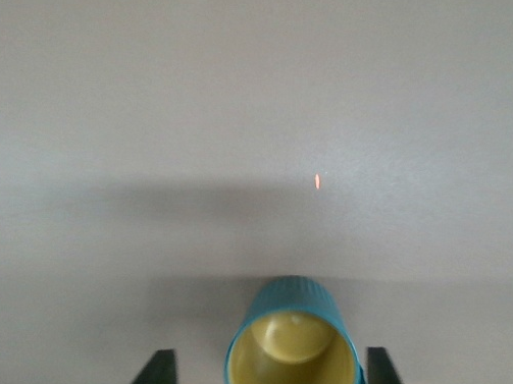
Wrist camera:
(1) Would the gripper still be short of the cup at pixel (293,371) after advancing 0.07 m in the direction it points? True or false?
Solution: true
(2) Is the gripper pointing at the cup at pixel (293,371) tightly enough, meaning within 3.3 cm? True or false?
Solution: false
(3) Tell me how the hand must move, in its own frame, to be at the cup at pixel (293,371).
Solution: 0.009 m right, 0.082 m down and 0.145 m forward
